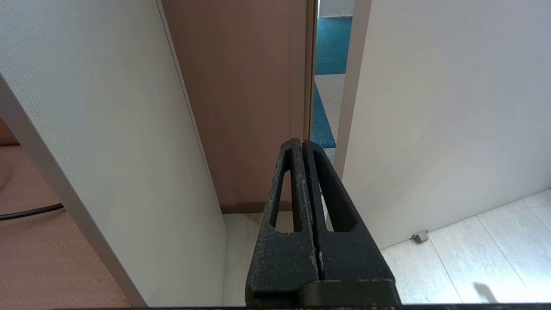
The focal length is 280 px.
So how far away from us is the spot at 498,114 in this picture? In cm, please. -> 57.7 cm
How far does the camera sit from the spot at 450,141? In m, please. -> 0.592 m
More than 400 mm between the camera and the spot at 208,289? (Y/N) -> Y
